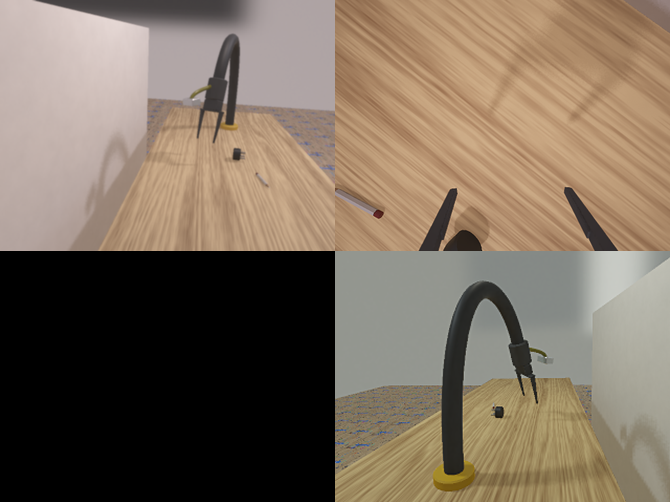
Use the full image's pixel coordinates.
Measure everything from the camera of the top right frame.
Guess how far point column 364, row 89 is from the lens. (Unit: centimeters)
22.5cm
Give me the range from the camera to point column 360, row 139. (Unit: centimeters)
23.2cm
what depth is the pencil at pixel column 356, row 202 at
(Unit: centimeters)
23.2cm
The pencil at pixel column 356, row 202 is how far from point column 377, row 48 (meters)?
0.212m
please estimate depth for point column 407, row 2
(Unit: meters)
0.209m
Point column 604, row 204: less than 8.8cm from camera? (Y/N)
N
